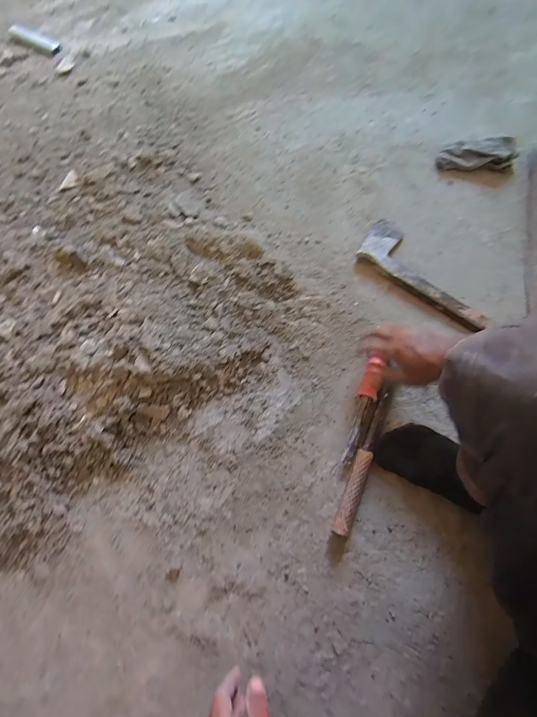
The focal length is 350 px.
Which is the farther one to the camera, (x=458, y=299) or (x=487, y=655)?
(x=458, y=299)

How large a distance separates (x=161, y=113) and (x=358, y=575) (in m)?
1.067

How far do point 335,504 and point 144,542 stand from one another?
29.2 cm

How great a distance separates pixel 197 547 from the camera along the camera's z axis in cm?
51.3

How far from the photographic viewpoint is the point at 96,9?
1021 millimetres

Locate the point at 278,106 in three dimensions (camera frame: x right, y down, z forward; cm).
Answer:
(2.3, -61.4, 85.2)

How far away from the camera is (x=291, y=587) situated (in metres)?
0.502

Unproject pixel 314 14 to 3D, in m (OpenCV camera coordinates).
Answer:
(0.131, -0.977, 0.993)

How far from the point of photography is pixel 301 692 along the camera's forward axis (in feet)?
1.514

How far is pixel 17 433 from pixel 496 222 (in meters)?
0.981

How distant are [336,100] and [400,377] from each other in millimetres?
791

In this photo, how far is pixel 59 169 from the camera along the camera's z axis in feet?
2.529

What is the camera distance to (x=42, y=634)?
47.7 cm

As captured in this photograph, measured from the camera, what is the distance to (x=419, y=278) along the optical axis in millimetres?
678

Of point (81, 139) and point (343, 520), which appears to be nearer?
point (343, 520)

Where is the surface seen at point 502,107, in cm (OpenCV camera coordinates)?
(58.6, -62.7, 87.2)

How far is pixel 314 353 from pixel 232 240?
269mm

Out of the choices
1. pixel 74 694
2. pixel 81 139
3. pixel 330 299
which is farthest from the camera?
pixel 81 139

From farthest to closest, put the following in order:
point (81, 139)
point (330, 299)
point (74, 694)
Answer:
point (81, 139)
point (330, 299)
point (74, 694)

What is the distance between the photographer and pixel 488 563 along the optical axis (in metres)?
0.511

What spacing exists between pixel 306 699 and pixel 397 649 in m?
0.138

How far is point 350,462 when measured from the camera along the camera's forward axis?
55.7 cm
